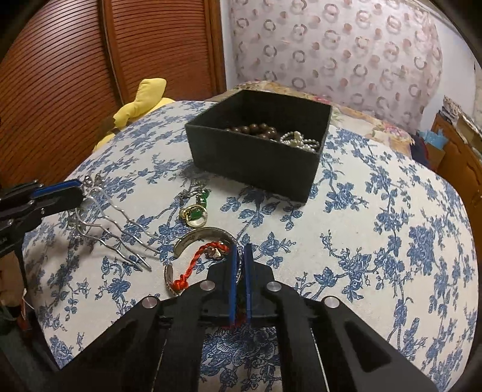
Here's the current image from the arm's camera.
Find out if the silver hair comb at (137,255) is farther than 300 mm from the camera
no

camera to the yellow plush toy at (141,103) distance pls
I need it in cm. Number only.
50.5

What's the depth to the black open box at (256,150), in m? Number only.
0.148

